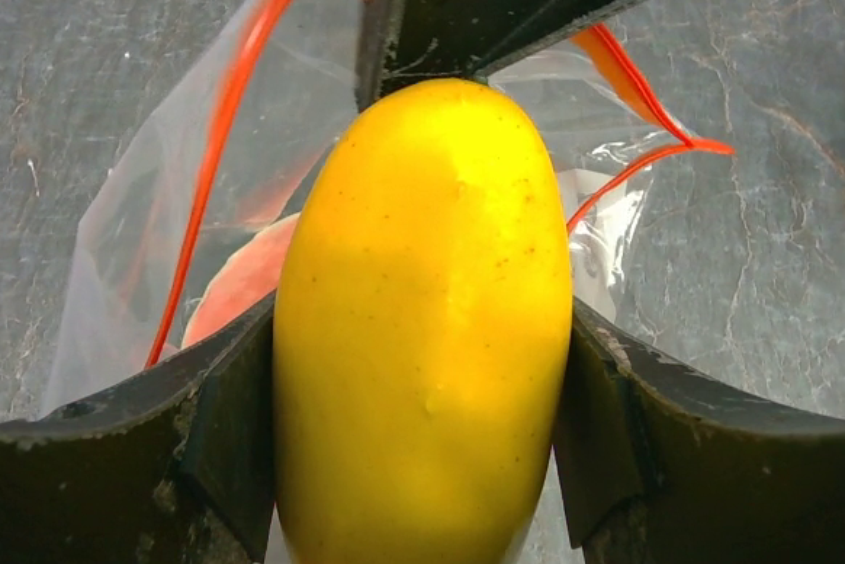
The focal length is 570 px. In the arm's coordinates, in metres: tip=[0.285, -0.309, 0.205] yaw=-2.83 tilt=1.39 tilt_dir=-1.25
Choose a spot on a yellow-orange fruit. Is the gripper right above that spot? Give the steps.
Yellow-orange fruit: at (426, 282)
Where the gripper would land: (418, 296)
Gap right in the image ~ 0.005 m
Gap up in the image ~ -0.021 m (as if seen from straight overhead; perspective puts the point's pixel above the landing spot)
Image right, in the arm's axes = (cos(yaw), sin(yaw)) = (cos(-2.83), sin(-2.83)) = (-0.952, -0.307)
Image up, in the arm's axes = (-sin(yaw), cos(yaw)) = (0.307, -0.952)
Move = gap right * image right + gap up * image up = 0.005 * (-0.952, -0.307) + (-0.021) * (0.307, -0.952) = (-0.011, 0.018) m
Target = tip + move = (0.285, -0.309) + (-0.011, 0.018) = (0.274, -0.291) m
Distance to move = sqrt((-0.011)**2 + 0.018**2) = 0.021 m
Lined up (within 0.02 m)? 0.021 >= 0.02, so no
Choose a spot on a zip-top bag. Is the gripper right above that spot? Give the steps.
Zip-top bag: at (172, 166)
Where the gripper would land: (418, 296)
Gap right in the image ~ -0.183 m
Gap up in the image ~ 0.172 m
Image right, in the arm's axes = (cos(yaw), sin(yaw)) = (cos(-2.83), sin(-2.83)) = (-0.952, -0.307)
Image up, in the arm's axes = (-sin(yaw), cos(yaw)) = (0.307, -0.952)
Move = gap right * image right + gap up * image up = -0.183 * (-0.952, -0.307) + 0.172 * (0.307, -0.952) = (0.227, -0.108) m
Target = tip + move = (0.285, -0.309) + (0.227, -0.108) = (0.512, -0.417) m
Distance to move = sqrt(0.227**2 + (-0.108)**2) = 0.251 m
Lined up (within 0.02 m)? 0.251 >= 0.02, so no
